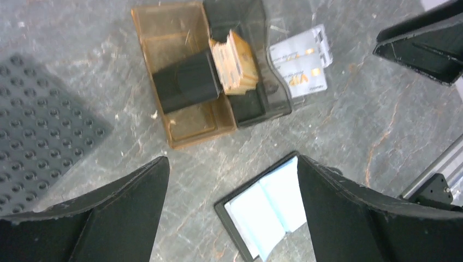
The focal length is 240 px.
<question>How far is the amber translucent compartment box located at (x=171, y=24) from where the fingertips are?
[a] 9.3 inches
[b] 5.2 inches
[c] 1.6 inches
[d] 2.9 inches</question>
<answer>[a] 9.3 inches</answer>
